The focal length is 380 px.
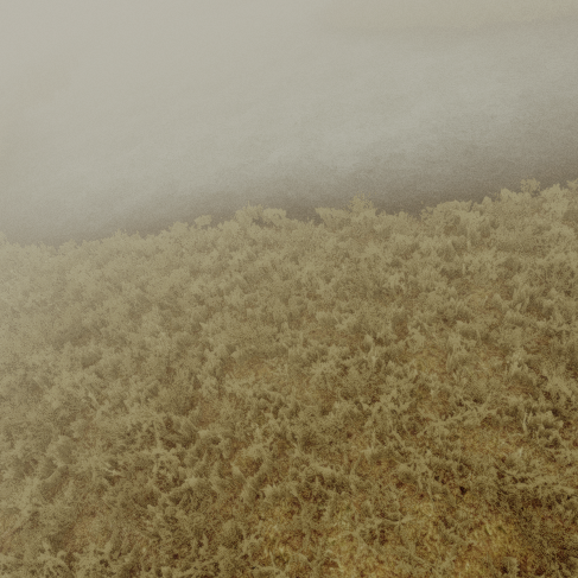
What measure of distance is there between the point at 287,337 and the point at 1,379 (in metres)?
5.35

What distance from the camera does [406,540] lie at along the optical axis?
13.3 feet

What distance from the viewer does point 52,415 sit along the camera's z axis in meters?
6.11

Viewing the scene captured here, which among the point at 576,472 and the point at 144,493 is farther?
the point at 144,493

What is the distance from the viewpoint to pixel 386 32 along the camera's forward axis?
20.6 m

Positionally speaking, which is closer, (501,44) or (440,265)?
(440,265)

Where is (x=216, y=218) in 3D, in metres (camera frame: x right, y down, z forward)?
(-1.93, -1.90, 10.03)

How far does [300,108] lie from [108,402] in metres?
13.2

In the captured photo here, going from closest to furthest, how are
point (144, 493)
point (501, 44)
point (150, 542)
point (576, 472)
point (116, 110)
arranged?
point (576, 472) → point (150, 542) → point (144, 493) → point (501, 44) → point (116, 110)

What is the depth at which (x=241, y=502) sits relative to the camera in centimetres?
464

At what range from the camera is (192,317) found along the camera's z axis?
281 inches

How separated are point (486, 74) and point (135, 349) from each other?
1478 centimetres

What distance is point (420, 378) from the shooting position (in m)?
5.43

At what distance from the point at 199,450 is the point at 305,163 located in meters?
8.66

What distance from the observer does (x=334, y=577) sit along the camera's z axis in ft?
13.8

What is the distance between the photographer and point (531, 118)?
1029 cm

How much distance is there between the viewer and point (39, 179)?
50.9ft

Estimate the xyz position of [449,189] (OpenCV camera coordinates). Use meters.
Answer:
(3.73, -2.35, 8.70)

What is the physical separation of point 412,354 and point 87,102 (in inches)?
1100

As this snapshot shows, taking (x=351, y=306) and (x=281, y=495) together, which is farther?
(x=351, y=306)

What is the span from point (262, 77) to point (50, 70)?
19.4 m

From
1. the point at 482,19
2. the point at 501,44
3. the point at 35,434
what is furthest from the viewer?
the point at 482,19
